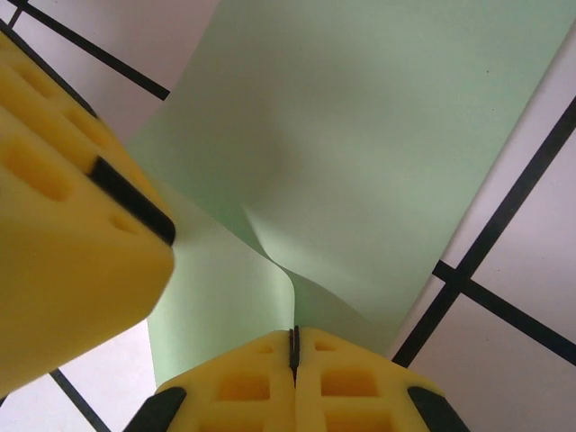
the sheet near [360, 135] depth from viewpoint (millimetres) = 98
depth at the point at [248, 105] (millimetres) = 110
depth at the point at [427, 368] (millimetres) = 86
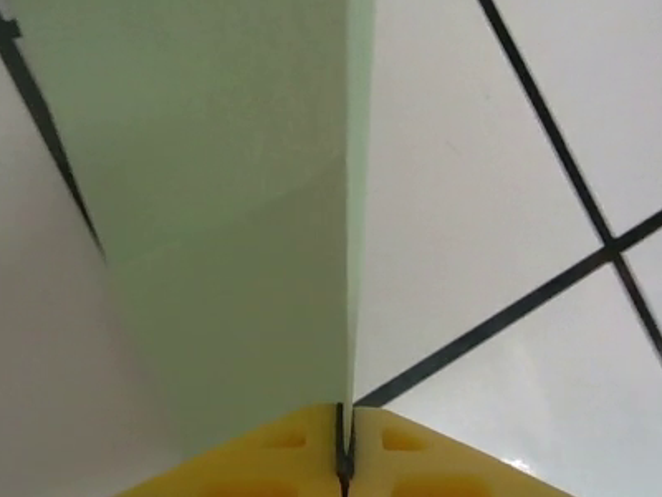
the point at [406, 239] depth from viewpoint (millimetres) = 143
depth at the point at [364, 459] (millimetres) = 76
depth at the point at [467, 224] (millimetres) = 147
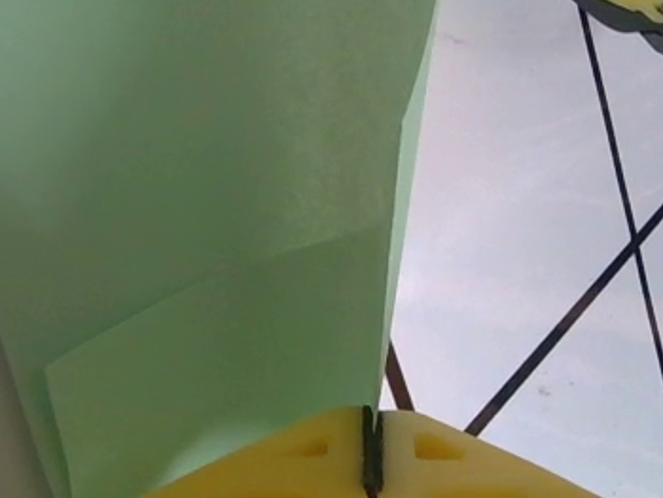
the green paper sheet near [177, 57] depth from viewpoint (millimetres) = 100
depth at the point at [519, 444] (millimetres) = 171
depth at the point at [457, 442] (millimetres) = 83
